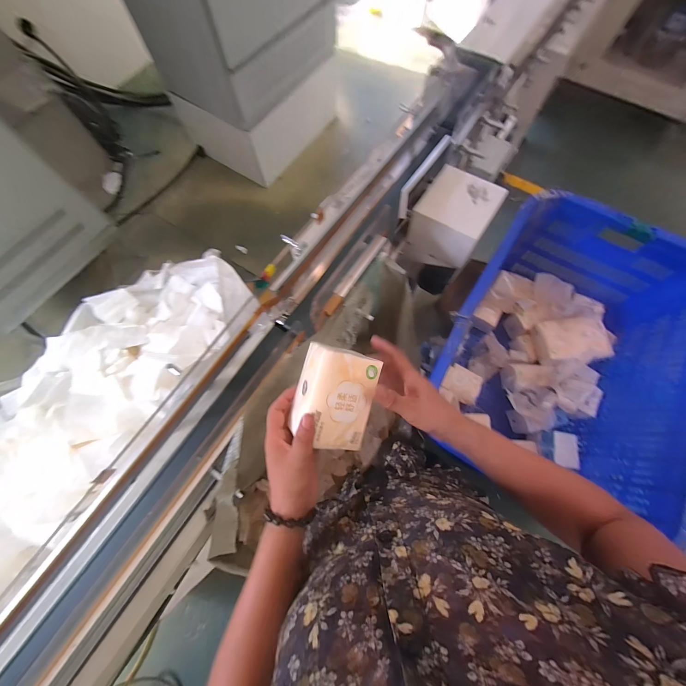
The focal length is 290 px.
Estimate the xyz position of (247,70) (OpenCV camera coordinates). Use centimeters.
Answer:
(-42.8, -121.5, 129.7)

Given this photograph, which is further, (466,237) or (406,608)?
(466,237)

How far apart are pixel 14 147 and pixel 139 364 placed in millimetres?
893

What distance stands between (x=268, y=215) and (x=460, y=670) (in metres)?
1.857

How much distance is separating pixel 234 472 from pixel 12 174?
1.408 m

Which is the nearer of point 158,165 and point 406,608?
point 406,608

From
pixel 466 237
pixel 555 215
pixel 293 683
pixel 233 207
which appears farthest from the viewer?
pixel 233 207

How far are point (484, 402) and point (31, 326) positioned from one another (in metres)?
2.012

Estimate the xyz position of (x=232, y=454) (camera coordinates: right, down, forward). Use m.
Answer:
(-0.178, 0.180, 0.469)

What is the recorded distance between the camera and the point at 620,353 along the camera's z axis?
0.850 m

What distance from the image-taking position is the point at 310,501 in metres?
0.359

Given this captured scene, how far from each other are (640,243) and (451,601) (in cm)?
93.2

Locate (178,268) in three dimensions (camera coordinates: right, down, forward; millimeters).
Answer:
(-623, -281, 1103)

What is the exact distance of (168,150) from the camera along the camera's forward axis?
181.5cm

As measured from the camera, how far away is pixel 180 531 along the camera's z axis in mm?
530

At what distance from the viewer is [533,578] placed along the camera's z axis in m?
0.212

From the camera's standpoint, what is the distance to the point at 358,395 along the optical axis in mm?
357

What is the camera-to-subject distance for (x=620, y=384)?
81.4cm

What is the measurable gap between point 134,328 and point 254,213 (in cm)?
102.1

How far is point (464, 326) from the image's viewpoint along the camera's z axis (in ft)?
2.088

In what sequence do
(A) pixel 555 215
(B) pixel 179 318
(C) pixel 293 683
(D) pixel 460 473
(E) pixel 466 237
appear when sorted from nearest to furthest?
(C) pixel 293 683, (D) pixel 460 473, (E) pixel 466 237, (A) pixel 555 215, (B) pixel 179 318

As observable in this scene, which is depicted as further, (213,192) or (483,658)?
(213,192)

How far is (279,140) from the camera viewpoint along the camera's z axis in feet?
5.499
